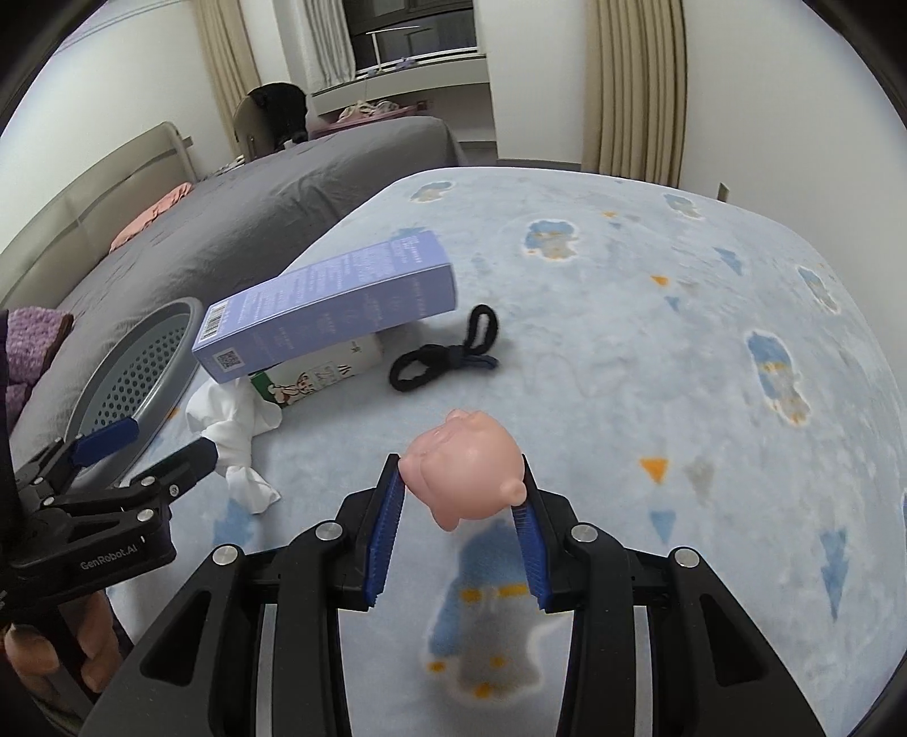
Question: narrower than 0.7 in, the pink pig toy? (Y/N)
Answer: N

Question: Say which is more distant from the camera: the pink pig toy or the long purple box.
Answer: long purple box

Question: I want to know how far the knotted white tissue is from the camera. [inches] A rough figure will do.
Answer: 7

